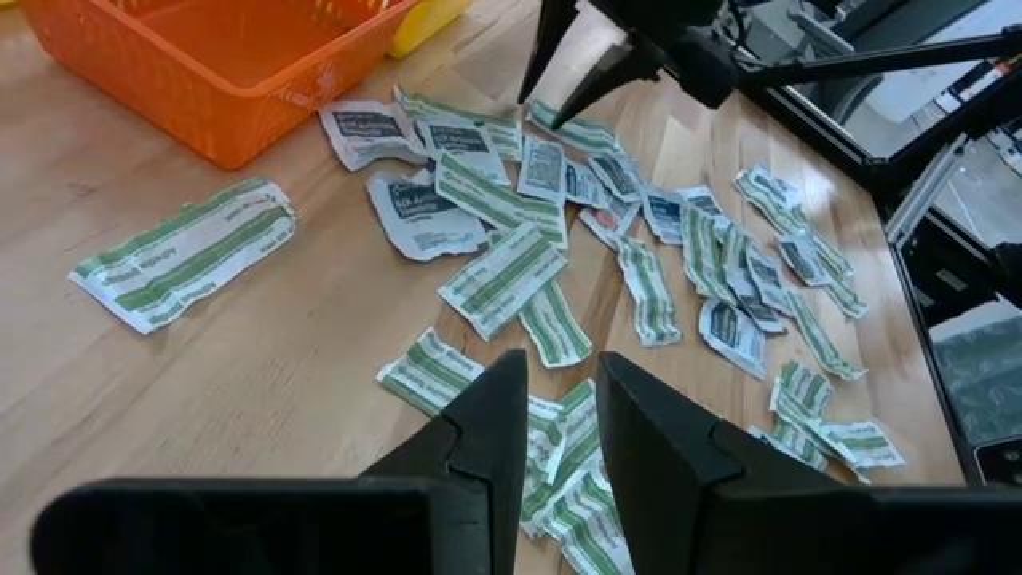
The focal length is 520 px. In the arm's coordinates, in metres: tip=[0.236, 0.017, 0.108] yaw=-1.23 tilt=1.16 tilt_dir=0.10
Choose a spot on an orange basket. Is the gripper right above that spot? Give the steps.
Orange basket: at (240, 90)
Going straight down, the gripper lands at: (390, 535)
Error right in the picture ~ -0.100 m
Error up in the picture ~ 0.121 m
Picture right, in the arm's axes = (cos(yaw), sin(yaw)) = (cos(-1.23), sin(-1.23)) = (0.334, -0.942)
Picture up, in the arm's axes = (-sin(yaw), cos(yaw)) = (0.942, 0.334)
Move = error right * picture right + error up * picture up = -0.100 * (0.334, -0.942) + 0.121 * (0.942, 0.334) = (0.081, 0.135) m
Target = tip + move = (0.236, 0.017) + (0.081, 0.135) = (0.317, 0.152) m
Length of the move = sqrt(0.081**2 + 0.135**2) = 0.157 m
Lined up (within 0.02 m)? 0.157 >= 0.02, so no
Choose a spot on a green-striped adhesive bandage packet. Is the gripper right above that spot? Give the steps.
Green-striped adhesive bandage packet: at (147, 278)
Going straight down, the gripper lands at: (390, 535)
Error right in the picture ~ -0.109 m
Error up in the picture ~ 0.073 m
Picture right, in the arm's axes = (cos(yaw), sin(yaw)) = (cos(-1.23), sin(-1.23)) = (0.334, -0.942)
Picture up, in the arm's axes = (-sin(yaw), cos(yaw)) = (0.942, 0.334)
Move = error right * picture right + error up * picture up = -0.109 * (0.334, -0.942) + 0.073 * (0.942, 0.334) = (0.032, 0.127) m
Target = tip + move = (0.236, 0.017) + (0.032, 0.127) = (0.268, 0.144) m
Length of the move = sqrt(0.032**2 + 0.127**2) = 0.131 m
Lined up (within 0.02 m)? 0.131 >= 0.02, so no
